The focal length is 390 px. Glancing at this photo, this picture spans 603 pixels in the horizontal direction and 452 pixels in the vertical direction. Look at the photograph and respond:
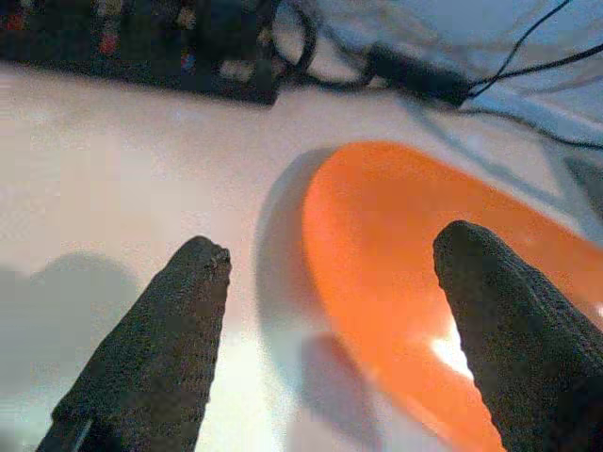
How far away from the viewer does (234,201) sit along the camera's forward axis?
21.9cm

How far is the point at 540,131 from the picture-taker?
0.486 m

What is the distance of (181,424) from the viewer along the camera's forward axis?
0.224 ft

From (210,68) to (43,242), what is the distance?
169 millimetres

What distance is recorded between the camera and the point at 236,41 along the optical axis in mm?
267

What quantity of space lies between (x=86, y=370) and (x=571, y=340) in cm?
7.7

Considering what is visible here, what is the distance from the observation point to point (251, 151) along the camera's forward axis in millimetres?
264

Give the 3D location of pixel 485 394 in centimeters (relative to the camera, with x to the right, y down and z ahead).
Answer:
(3.6, 3.3, 7.7)

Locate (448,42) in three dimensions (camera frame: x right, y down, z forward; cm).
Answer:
(16.8, -22.5, 45.3)

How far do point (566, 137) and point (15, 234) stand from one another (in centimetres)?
57.0

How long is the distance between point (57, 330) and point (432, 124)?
0.391 meters

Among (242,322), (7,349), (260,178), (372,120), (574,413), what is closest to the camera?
(574,413)

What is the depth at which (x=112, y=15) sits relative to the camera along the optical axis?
10.59 inches

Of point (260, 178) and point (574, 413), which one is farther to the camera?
point (260, 178)

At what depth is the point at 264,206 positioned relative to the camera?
0.730 feet

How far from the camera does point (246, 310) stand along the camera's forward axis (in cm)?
16.9

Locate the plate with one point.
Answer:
(424,283)

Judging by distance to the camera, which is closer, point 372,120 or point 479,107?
point 372,120
